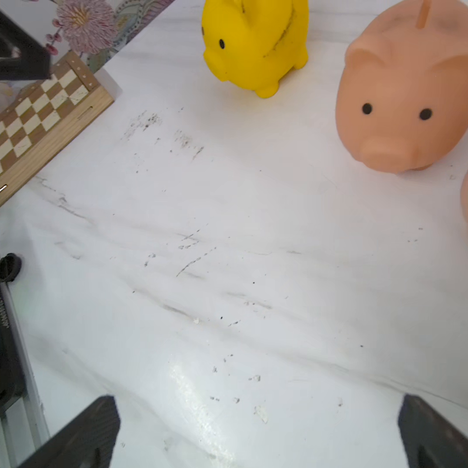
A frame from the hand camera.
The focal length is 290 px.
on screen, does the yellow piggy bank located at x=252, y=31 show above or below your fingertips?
Above.

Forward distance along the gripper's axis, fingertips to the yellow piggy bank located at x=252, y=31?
~25.5 centimetres.

